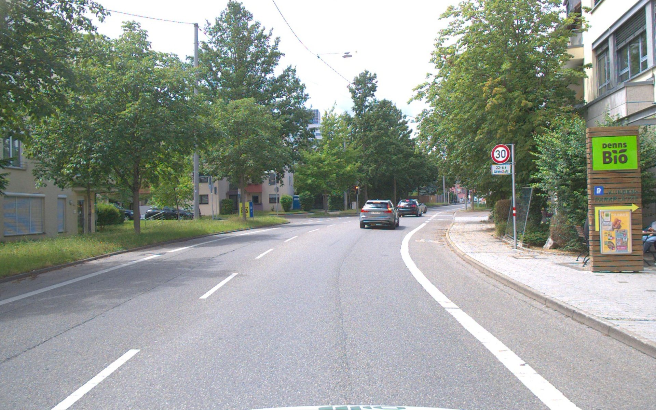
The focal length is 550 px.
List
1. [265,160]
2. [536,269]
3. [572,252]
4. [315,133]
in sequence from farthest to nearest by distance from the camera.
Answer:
[315,133], [265,160], [572,252], [536,269]

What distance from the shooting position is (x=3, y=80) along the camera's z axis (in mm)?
12106

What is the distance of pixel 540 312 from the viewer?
8.07m

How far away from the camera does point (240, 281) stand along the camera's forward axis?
417 inches

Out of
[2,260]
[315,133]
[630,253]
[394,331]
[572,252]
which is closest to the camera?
[394,331]

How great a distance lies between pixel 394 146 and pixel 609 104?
5475 centimetres

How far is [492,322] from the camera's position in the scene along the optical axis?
7.39m

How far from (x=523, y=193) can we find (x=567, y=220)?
418 cm

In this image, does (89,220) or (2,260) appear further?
(89,220)

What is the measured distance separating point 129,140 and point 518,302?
20.3 metres

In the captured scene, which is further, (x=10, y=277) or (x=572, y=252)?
(x=572, y=252)

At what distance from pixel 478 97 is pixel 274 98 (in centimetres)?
4755

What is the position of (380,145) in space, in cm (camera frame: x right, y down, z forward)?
(590, -681, 6972)

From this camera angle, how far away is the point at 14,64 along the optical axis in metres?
12.4

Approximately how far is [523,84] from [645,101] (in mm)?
3563

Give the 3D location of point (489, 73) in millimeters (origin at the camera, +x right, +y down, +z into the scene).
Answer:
(5415, -4229, 19124)

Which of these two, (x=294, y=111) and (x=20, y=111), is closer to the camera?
(x=20, y=111)

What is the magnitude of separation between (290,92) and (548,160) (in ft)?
169

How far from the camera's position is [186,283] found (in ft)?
34.7

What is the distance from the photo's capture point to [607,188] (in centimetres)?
1171

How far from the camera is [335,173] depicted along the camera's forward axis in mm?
62251

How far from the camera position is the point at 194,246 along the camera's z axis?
20.6 m

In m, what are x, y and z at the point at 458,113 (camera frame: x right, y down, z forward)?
(5.35, -3.59, 23.68)
